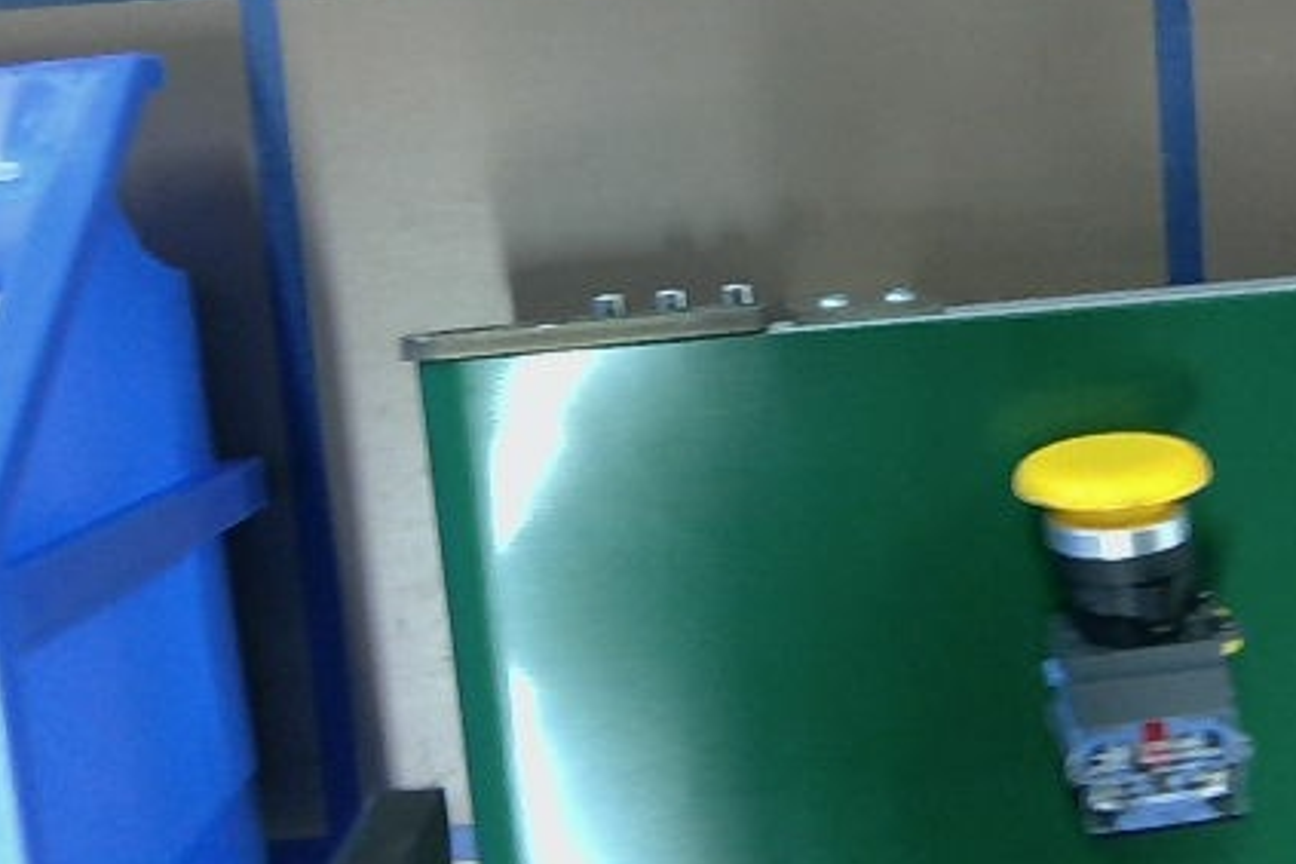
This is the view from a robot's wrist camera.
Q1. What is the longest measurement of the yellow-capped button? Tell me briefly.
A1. That's around 0.044m.

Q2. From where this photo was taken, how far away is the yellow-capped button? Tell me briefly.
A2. The depth is 0.323m.

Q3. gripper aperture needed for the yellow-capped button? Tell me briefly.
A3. Around 0.021m across.

